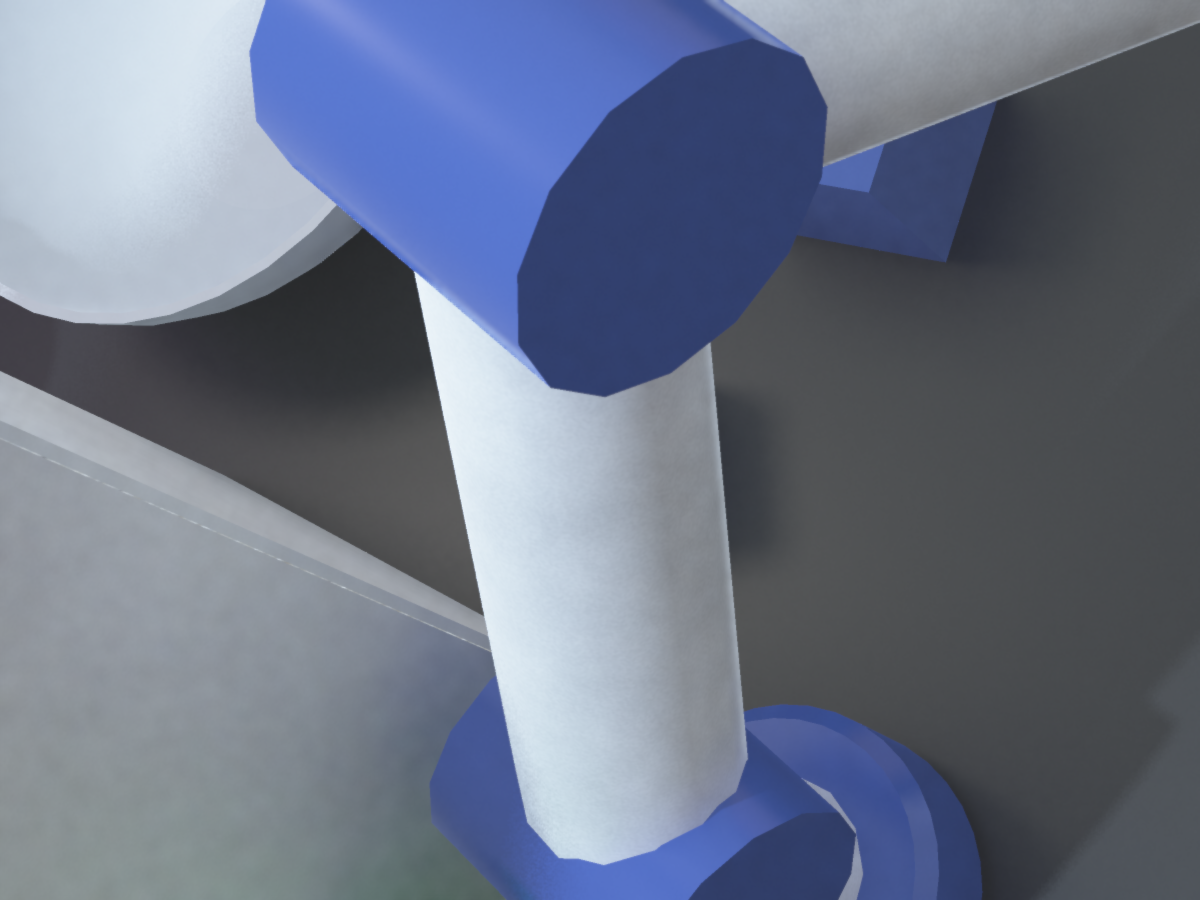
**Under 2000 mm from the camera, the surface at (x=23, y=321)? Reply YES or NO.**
YES

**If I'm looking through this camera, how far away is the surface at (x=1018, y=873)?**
about 652 mm

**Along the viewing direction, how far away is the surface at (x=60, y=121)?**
about 832 mm

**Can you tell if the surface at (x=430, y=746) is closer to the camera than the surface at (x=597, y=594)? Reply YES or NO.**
NO

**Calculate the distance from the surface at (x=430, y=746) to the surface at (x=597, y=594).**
about 147 mm

